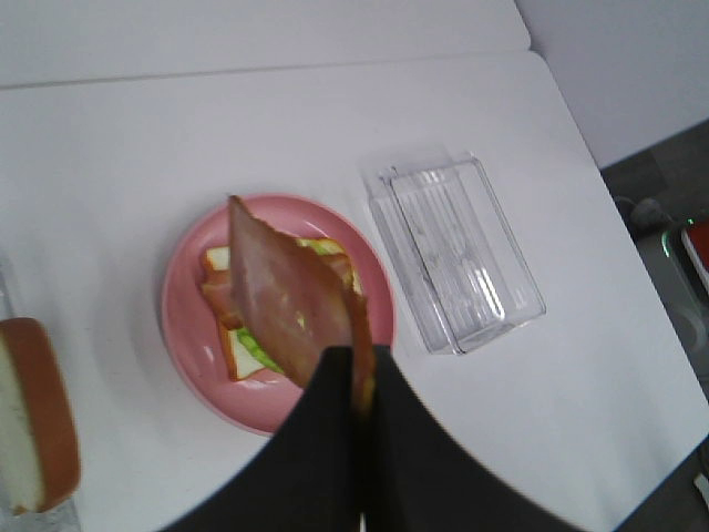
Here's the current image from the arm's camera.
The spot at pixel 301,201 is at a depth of 0.498m.
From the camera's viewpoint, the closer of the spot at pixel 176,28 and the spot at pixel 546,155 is the spot at pixel 176,28.
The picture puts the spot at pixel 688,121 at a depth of 0.687m.
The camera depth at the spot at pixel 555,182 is 0.737m.
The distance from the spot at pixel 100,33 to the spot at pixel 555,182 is 0.564m.
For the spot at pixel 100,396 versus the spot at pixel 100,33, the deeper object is the spot at pixel 100,33.
